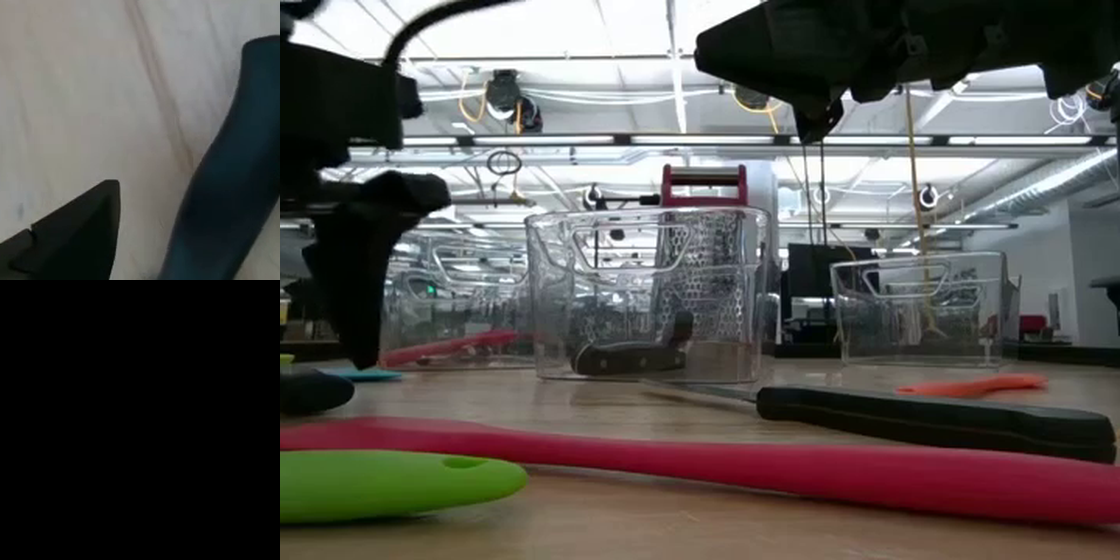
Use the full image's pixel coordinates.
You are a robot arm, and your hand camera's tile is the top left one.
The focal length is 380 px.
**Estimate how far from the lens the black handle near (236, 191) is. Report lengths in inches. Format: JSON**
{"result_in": 3.5}

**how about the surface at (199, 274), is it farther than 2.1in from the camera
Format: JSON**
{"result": true}

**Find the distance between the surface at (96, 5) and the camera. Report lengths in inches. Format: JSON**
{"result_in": 4.1}

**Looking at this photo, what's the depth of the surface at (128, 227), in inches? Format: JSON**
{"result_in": 4.4}

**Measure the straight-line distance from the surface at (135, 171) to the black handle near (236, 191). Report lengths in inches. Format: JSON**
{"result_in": 1.2}

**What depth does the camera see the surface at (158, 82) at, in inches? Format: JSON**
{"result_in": 4.0}

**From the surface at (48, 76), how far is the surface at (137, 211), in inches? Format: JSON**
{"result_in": 1.9}

